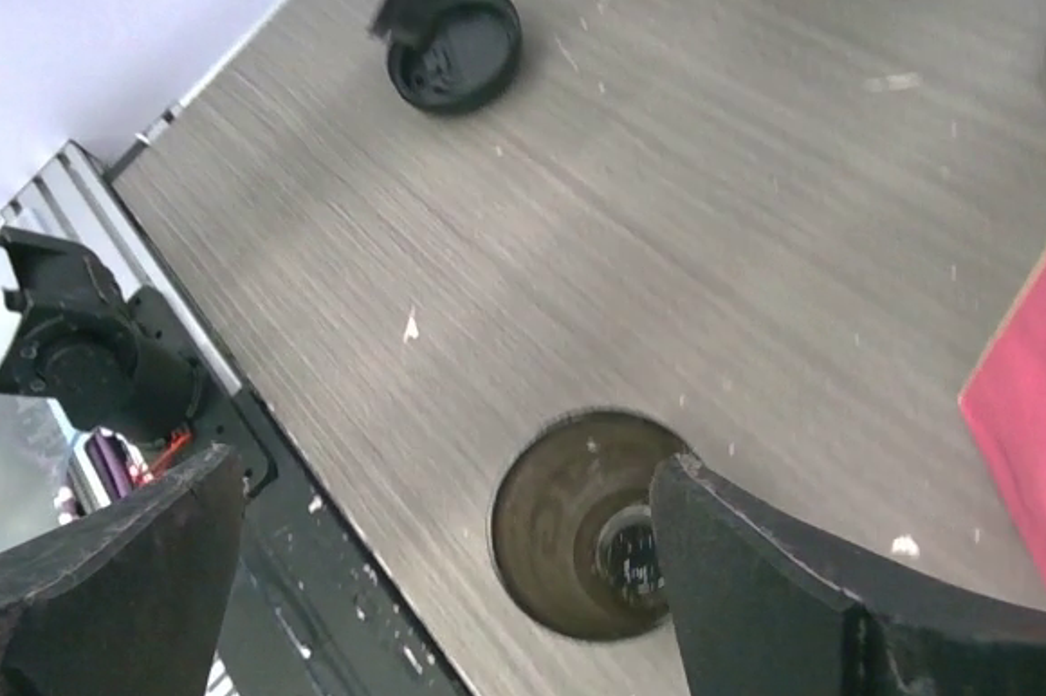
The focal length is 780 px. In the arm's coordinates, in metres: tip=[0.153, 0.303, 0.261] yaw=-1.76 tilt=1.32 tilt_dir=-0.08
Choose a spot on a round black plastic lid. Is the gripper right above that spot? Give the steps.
Round black plastic lid: at (451, 74)
Where the gripper would land: (668, 621)
Offset right in the image ~ -0.099 m
Offset up in the image ~ 0.353 m
Image right, in the arm's axes = (cos(yaw), sin(yaw)) = (cos(-1.76), sin(-1.76)) = (-0.188, -0.982)
Image up, in the arm's axes = (-sin(yaw), cos(yaw)) = (0.982, -0.188)
Move = offset right * image right + offset up * image up = -0.099 * (-0.188, -0.982) + 0.353 * (0.982, -0.188) = (0.365, 0.031) m
New position = tip + move = (0.153, 0.303) + (0.365, 0.031) = (0.518, 0.334) m
Length of the move = sqrt(0.365**2 + 0.031**2) = 0.366 m
Lined up (within 0.02 m)? 0.366 >= 0.02, so no
